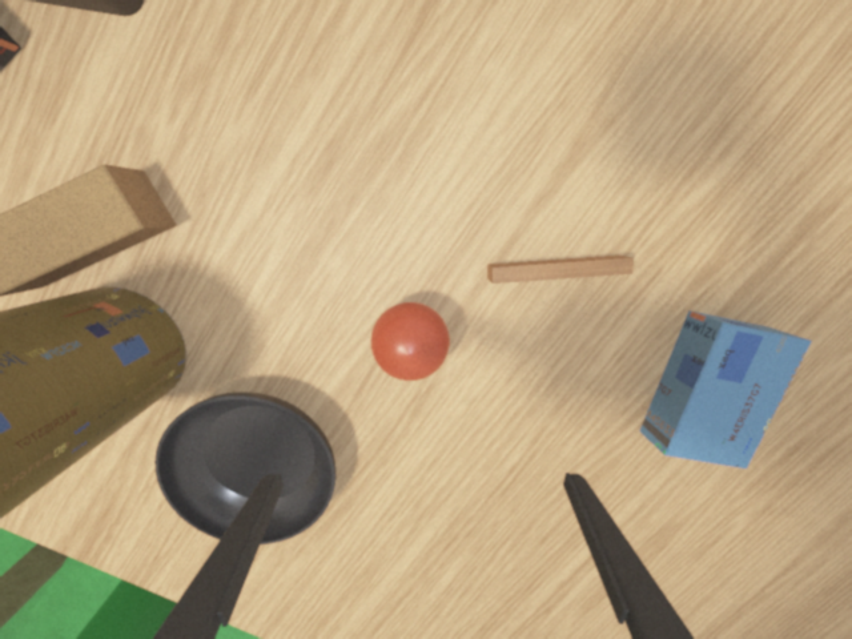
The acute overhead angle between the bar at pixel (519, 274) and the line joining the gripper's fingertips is 4°.
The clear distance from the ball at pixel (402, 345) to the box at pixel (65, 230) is 109 millimetres.
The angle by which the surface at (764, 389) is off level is 0°.
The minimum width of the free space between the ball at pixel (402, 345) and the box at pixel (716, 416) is 132 millimetres.
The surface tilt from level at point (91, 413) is 90°.
